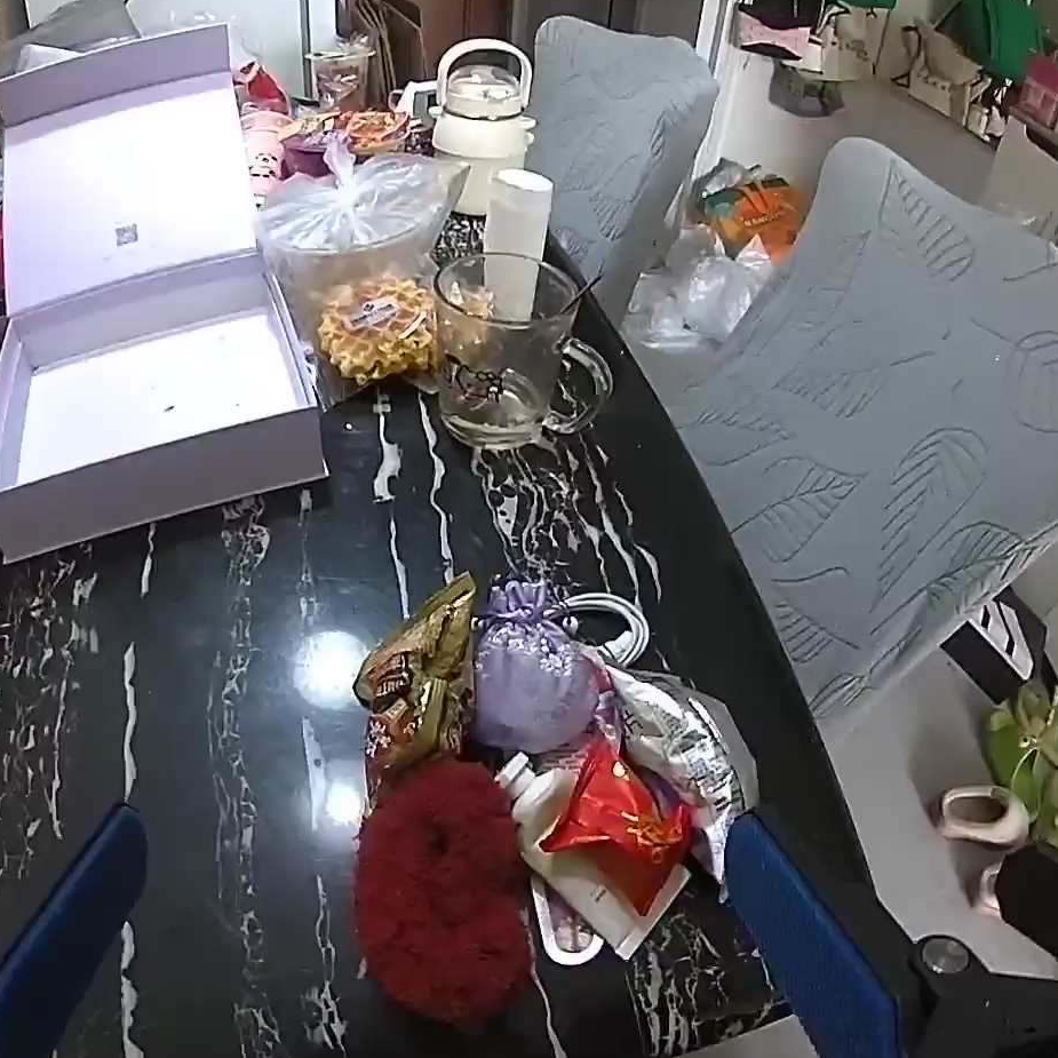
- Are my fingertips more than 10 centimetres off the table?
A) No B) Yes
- B
